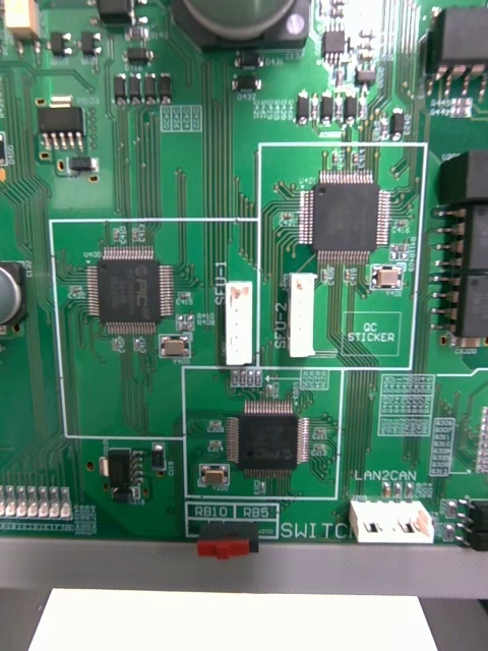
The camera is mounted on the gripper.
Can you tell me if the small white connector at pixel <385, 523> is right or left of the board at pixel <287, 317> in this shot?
right
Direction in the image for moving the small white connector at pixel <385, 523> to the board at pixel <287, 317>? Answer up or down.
up
